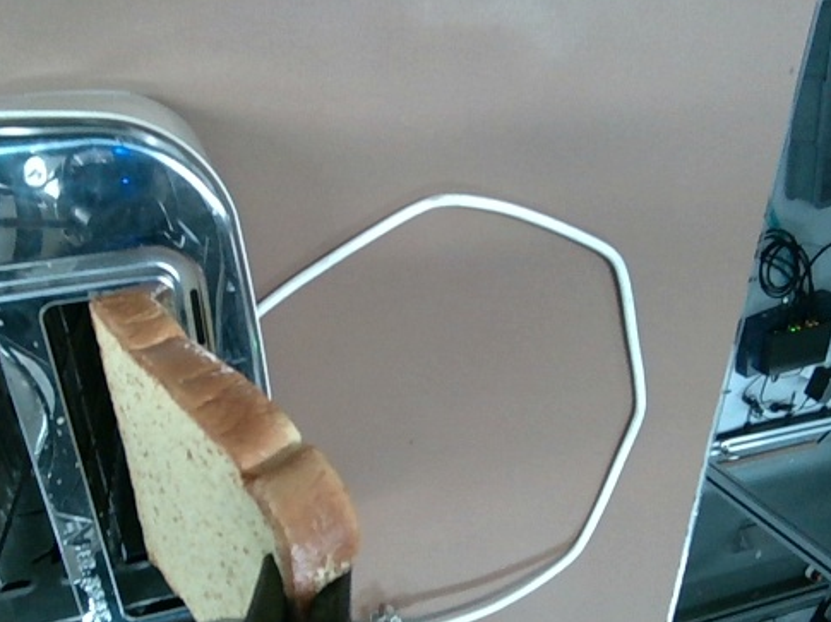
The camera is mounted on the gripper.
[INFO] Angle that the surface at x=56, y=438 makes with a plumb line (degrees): 88 degrees
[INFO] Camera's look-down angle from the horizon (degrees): 61 degrees
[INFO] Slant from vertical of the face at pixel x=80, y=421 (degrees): 53 degrees
